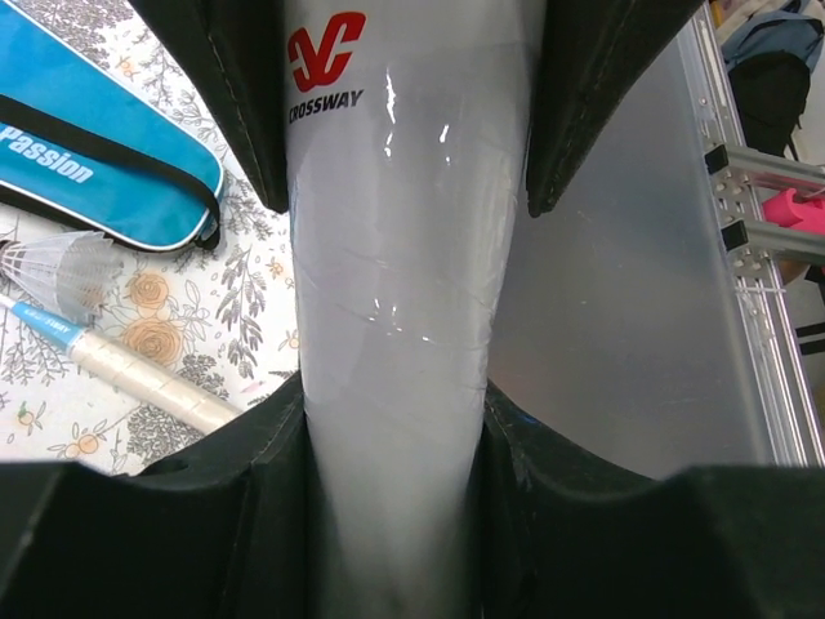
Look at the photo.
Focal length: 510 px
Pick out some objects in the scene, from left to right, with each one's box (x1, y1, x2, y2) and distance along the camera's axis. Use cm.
1. white shuttlecock: [0, 232, 122, 325], 34.2 cm
2. blue racket bag: [0, 0, 223, 251], 37.2 cm
3. black backpack: [728, 52, 811, 156], 176.1 cm
4. pink plastic object: [763, 190, 825, 236], 64.1 cm

